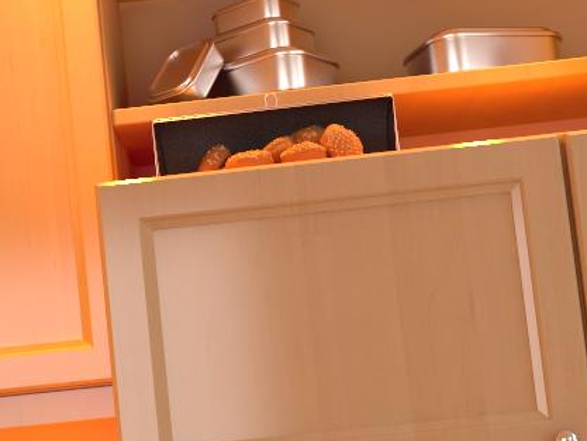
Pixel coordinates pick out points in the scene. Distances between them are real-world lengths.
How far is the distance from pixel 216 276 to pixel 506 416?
40 centimetres

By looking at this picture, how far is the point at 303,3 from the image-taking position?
2.27 meters

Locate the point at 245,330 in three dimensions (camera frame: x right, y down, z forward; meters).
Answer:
(-0.06, 0.14, 1.58)

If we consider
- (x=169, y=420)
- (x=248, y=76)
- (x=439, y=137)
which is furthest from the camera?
(x=439, y=137)

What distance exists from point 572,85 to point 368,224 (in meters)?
0.57

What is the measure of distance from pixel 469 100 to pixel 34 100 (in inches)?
26.9

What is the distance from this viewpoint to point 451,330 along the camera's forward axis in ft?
5.19

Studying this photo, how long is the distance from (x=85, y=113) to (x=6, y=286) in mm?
287

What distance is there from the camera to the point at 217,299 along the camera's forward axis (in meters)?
1.58

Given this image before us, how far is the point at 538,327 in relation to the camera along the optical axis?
1.57 metres

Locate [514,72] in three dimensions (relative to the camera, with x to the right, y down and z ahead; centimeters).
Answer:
(33, -22, 194)

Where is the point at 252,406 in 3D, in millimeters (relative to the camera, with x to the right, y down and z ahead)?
(-51, 234, 1562)

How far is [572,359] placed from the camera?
157cm

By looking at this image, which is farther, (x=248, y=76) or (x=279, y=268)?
(x=248, y=76)

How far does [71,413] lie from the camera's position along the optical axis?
1.84 m

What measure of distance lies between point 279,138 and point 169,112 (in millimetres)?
229

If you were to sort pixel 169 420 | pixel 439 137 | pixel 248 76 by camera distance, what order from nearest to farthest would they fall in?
pixel 169 420 < pixel 248 76 < pixel 439 137

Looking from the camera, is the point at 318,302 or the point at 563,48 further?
the point at 563,48

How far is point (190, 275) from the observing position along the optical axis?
1.59 m

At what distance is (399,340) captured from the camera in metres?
1.58

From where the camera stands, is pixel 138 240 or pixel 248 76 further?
pixel 248 76

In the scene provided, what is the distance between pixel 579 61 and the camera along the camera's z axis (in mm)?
1941

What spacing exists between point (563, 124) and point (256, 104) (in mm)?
610
